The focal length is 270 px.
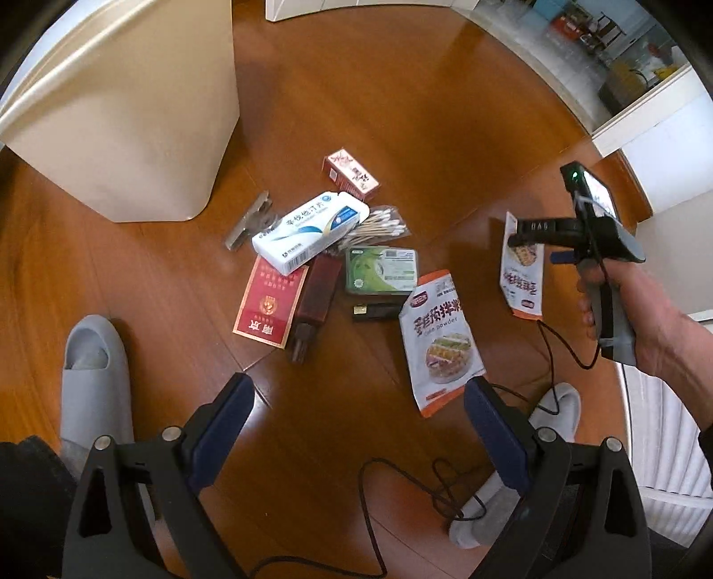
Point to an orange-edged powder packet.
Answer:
(439, 343)

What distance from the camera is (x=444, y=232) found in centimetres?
37.4

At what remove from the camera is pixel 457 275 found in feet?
1.177

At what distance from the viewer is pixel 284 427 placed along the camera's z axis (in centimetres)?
28.5

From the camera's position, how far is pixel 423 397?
0.933 feet

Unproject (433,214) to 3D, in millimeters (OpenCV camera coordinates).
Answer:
(115, -123, 379)

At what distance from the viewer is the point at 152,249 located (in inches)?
11.51

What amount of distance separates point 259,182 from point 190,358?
247 mm

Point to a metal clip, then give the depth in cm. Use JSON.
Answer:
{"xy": [250, 220], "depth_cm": 29.3}

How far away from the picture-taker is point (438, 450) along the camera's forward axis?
30.7 cm

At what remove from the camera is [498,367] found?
0.347 m

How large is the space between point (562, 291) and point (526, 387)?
0.180m

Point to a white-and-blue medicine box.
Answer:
[309, 232]

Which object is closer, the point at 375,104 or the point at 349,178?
the point at 349,178

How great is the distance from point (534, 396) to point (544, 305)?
148mm

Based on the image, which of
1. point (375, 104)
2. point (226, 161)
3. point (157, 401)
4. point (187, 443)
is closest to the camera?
point (187, 443)

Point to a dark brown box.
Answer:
[314,307]

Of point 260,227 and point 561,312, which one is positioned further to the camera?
point 561,312

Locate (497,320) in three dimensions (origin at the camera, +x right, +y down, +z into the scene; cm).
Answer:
(20.5, 3.3, 35.9)

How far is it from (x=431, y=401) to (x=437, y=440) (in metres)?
0.076

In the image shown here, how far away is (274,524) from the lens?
10.09 inches

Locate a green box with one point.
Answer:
(381, 271)

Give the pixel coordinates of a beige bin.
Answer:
[133, 111]
